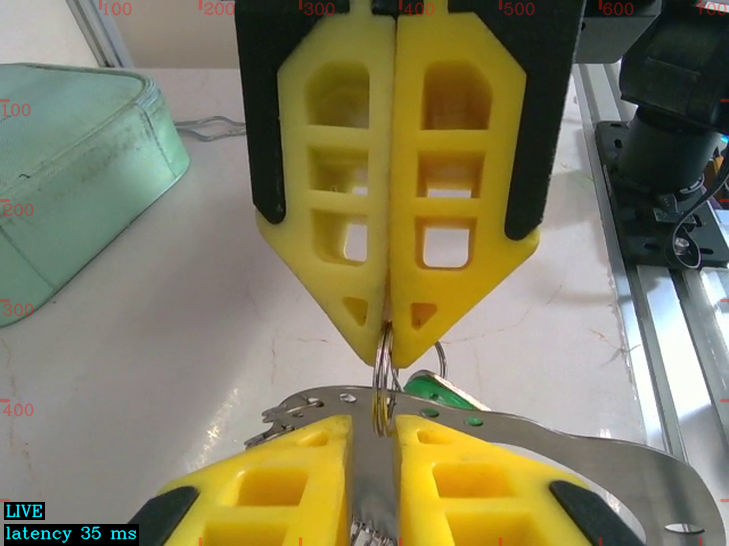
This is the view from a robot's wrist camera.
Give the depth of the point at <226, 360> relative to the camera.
approximately 30.0 centimeters

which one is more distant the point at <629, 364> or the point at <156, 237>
the point at <156, 237>

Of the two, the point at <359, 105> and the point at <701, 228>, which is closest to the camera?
the point at <359, 105>

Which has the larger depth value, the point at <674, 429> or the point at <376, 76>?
the point at <674, 429>

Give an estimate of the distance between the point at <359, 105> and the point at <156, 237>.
approximately 36.6 centimeters

